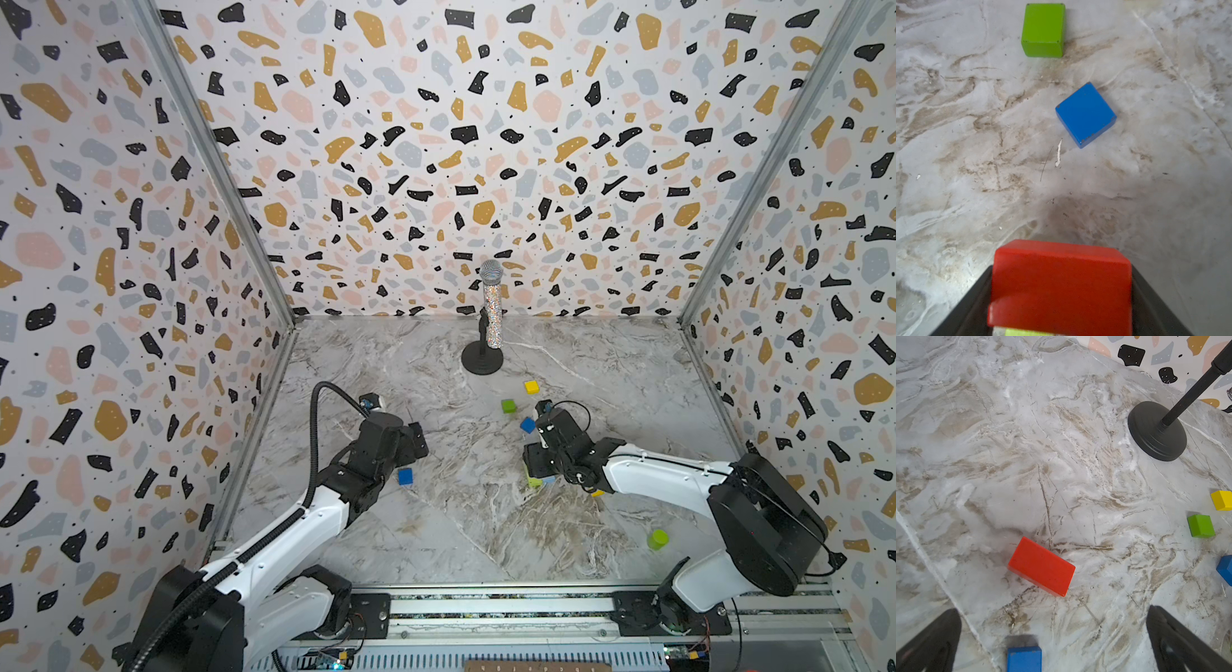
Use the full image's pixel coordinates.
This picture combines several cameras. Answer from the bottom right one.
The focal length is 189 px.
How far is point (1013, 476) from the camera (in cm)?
23.7
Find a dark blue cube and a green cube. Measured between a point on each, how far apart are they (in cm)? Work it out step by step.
Dark blue cube: pixel (1231, 570), depth ≈ 26.8 cm
Green cube: pixel (1200, 525), depth ≈ 28.0 cm
Difference in the image plane ≈ 6.8 cm
Depth difference = 28.0 - 26.8 = 1.2 cm
Total distance = √(difference in the image plane² + depth difference²) = √(6.8² + 1.2²) = 6.9 cm
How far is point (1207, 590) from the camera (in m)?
0.263
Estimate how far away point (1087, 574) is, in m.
0.222
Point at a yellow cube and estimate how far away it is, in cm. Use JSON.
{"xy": [1224, 500], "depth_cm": 31.6}
